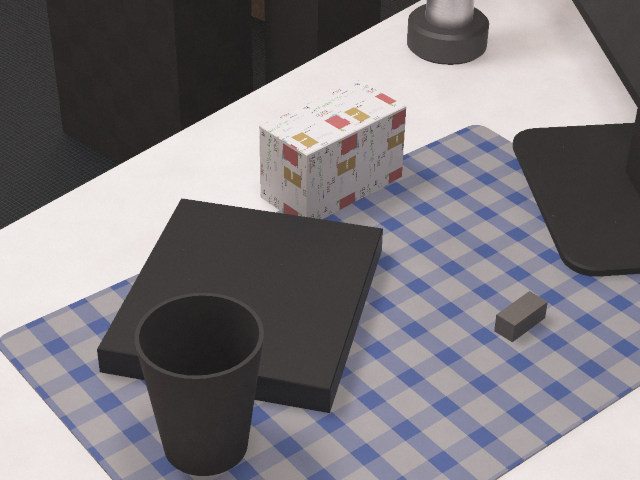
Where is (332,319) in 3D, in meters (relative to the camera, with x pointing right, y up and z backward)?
(0.010, -0.061, -0.960)

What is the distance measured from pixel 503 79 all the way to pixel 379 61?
0.132 meters

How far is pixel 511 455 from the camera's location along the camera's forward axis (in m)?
0.885

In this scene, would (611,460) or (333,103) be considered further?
(333,103)

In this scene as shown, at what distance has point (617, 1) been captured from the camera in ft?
3.667

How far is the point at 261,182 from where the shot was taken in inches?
43.96

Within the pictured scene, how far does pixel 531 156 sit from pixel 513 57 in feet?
0.691

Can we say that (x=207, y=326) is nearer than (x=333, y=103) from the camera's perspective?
Yes

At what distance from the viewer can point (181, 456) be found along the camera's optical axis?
85.5 centimetres

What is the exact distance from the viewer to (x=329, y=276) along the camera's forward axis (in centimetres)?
100.1

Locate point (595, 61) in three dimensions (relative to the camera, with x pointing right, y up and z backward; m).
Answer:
(0.294, 0.191, -1.341)

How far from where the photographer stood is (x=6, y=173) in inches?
100.47

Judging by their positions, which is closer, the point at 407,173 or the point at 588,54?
the point at 407,173

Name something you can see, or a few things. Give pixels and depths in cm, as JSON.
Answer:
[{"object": "block", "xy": [520, 316], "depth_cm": 97.8}, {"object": "box", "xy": [332, 151], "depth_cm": 106.8}]

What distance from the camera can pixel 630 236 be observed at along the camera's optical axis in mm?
1074

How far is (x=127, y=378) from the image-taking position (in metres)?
0.942

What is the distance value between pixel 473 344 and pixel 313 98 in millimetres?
392

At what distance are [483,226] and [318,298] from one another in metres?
0.196
